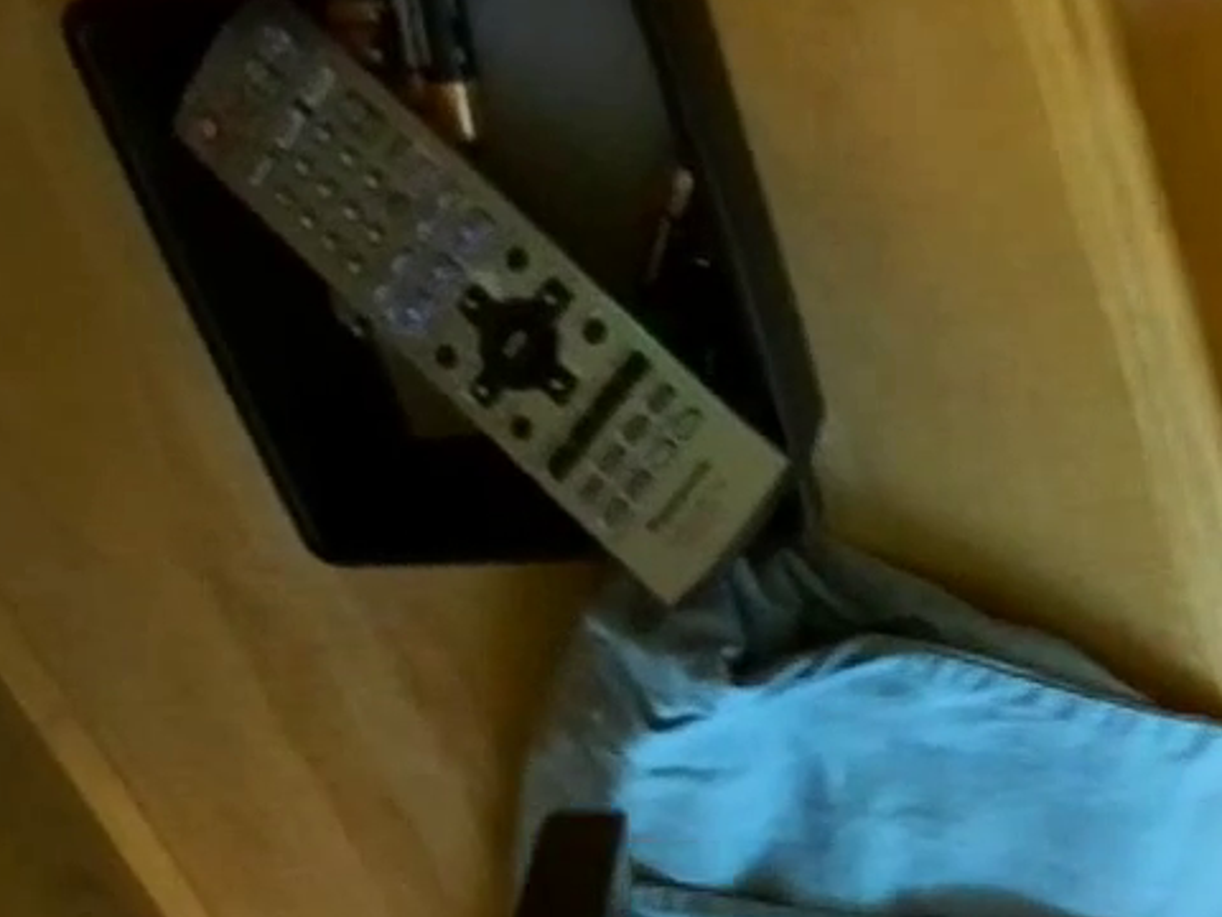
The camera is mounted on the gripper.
Which way the black tray at pixel (731, 161) moves to reach the grey remote, left or right in the image: left.
The answer for where the black tray at pixel (731, 161) is vertically in the image relative to the grey remote is up.
